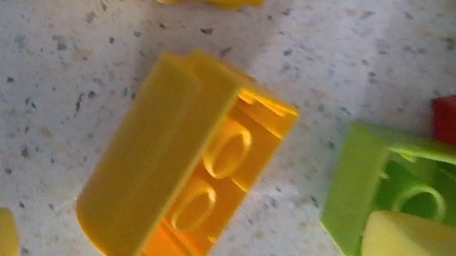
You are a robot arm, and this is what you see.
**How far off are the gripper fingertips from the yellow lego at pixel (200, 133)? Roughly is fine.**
3 cm

